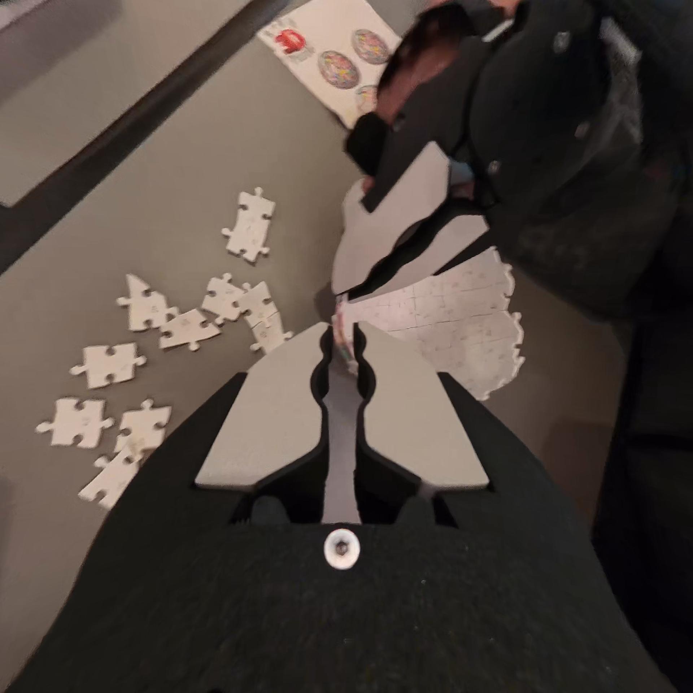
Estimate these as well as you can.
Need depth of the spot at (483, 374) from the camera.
It's about 8.8 in away.

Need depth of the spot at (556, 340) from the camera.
It's about 13.9 in away.

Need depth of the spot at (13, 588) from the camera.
It's about 6.7 in away.

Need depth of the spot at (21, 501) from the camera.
It's about 7.0 in away.

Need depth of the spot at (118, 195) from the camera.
It's about 8.6 in away.

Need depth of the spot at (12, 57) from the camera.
It's about 8.2 in away.

